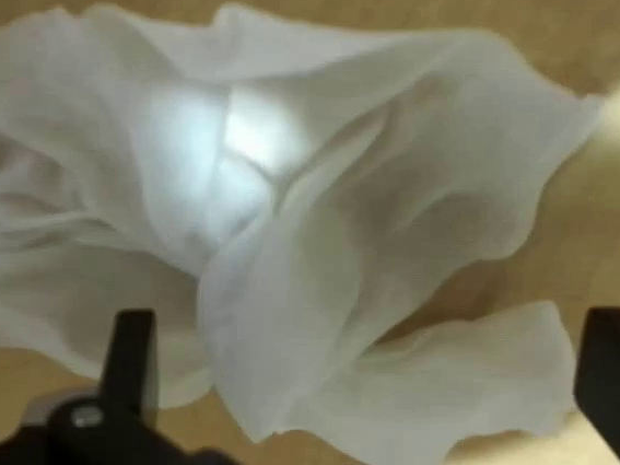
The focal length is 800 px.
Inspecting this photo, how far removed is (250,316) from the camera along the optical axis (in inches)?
5.84

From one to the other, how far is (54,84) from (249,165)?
0.120 ft

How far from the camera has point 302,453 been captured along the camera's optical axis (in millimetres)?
213

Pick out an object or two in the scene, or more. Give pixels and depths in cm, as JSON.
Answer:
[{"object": "napkin", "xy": [275, 231], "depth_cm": 14.7}]

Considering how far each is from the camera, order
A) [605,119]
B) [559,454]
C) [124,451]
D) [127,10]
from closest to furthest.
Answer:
[124,451], [127,10], [605,119], [559,454]

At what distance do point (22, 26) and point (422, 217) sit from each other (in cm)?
8.2

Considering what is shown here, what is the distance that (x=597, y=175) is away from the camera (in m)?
0.167

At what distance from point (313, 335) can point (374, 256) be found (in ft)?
0.067

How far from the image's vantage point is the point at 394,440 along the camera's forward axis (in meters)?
0.175

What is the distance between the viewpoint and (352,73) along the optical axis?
0.457 ft

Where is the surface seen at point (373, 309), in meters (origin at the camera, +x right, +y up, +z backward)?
(0.013, -0.016, -0.168)

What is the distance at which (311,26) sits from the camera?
13.7 centimetres

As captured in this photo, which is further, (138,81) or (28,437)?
(138,81)

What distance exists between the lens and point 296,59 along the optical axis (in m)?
0.136

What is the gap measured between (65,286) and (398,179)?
7.0 cm

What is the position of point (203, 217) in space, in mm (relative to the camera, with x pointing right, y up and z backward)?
(-20, 3, -148)

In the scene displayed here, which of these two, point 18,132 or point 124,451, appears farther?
point 18,132

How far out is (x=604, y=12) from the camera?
0.479 ft
